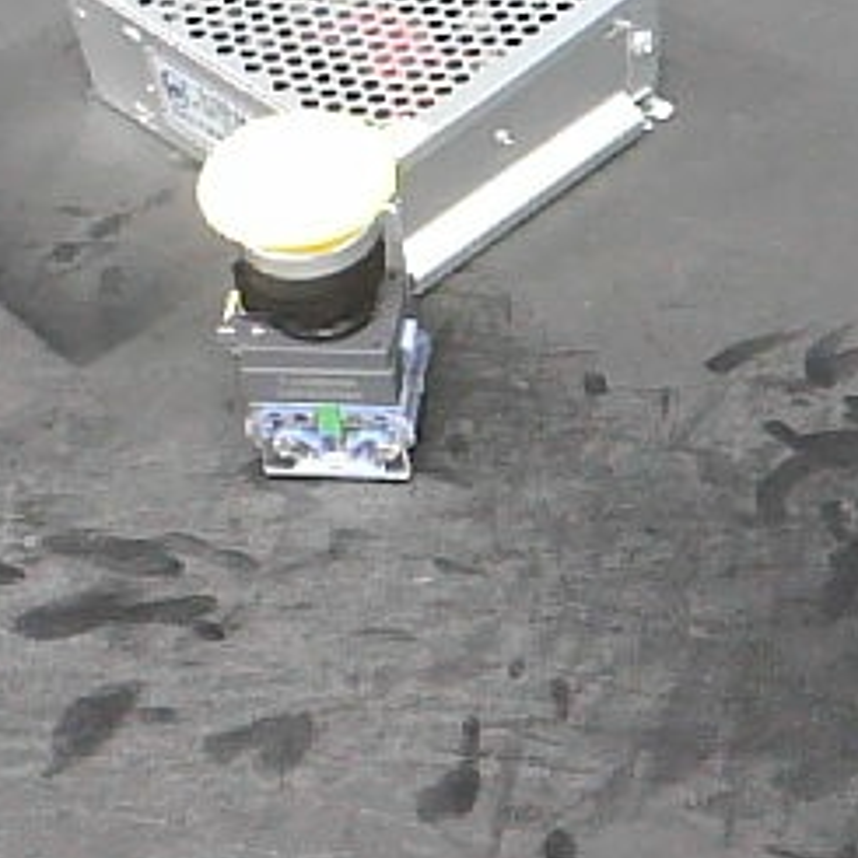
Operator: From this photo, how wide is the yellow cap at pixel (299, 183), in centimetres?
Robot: about 3.8 centimeters
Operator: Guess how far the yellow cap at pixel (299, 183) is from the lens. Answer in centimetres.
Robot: about 33.2 centimeters
